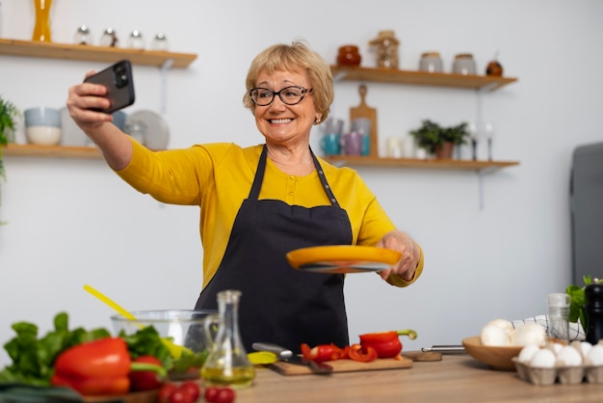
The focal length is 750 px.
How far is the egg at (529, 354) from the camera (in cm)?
146.8
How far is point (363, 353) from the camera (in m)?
1.634
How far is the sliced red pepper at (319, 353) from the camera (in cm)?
161.1
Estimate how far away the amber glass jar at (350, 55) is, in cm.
388.7
